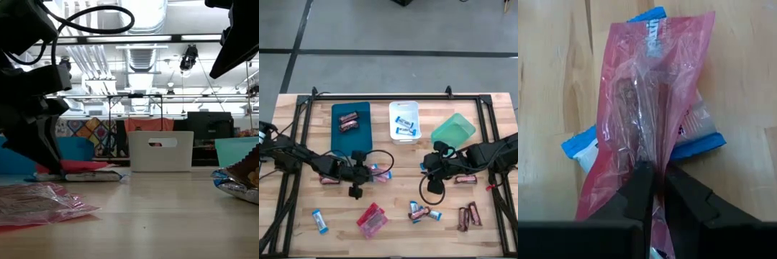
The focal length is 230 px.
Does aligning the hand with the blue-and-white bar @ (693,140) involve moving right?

Yes.

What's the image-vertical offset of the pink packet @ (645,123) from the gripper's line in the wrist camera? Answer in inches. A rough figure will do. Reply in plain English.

Approximately 1 in up.

